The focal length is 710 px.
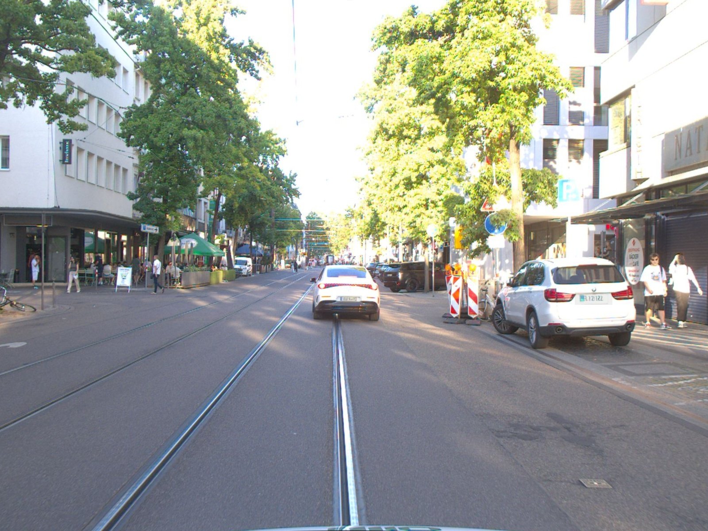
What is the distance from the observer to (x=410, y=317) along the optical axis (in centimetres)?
2121

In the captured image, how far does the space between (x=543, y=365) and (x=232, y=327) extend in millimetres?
7913

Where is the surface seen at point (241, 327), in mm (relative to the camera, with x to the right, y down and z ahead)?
(-2650, 1397, 16848)

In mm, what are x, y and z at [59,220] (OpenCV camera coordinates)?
(-14951, -2162, 36085)

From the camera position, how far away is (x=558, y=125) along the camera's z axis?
1405 inches

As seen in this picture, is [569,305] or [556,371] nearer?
[556,371]

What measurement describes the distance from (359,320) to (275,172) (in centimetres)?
5099

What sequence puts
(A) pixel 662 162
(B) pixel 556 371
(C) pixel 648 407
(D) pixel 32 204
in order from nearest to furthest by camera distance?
(C) pixel 648 407 → (B) pixel 556 371 → (A) pixel 662 162 → (D) pixel 32 204

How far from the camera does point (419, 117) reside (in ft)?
130

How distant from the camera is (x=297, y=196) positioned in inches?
2819

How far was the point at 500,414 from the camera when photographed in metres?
7.46

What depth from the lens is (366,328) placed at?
56.3ft

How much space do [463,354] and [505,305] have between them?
4693 millimetres

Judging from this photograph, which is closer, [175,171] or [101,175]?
[175,171]

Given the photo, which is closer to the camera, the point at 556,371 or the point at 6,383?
the point at 6,383

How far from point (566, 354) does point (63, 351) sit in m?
8.97

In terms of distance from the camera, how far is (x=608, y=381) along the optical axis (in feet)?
33.5

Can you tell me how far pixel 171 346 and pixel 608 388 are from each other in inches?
299

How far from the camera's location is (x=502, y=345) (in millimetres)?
14408

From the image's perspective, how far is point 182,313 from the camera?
70.8 feet

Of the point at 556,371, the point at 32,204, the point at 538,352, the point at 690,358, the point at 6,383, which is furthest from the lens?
the point at 32,204

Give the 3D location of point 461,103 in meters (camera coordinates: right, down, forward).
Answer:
(3.10, -4.44, 20.60)

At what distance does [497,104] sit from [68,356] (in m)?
15.3
